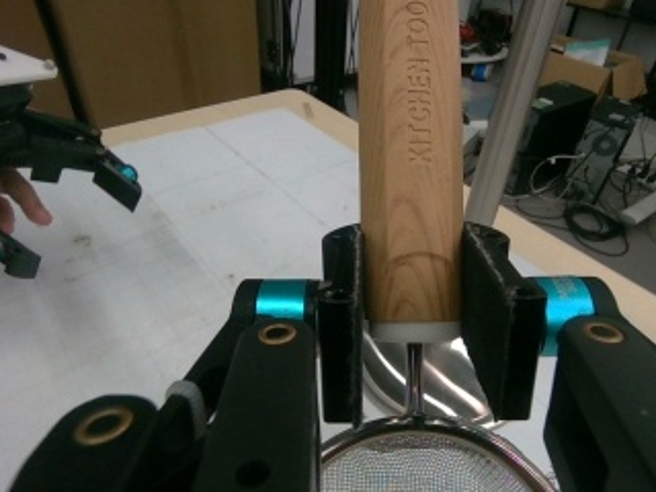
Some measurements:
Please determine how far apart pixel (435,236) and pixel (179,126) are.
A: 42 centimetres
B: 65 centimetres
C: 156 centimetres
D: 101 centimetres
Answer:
B: 65 centimetres
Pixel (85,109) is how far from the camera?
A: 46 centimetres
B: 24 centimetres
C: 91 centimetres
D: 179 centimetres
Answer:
D: 179 centimetres
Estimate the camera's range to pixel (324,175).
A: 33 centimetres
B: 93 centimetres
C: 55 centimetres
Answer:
C: 55 centimetres
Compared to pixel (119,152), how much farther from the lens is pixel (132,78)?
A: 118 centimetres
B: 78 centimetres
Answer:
A: 118 centimetres
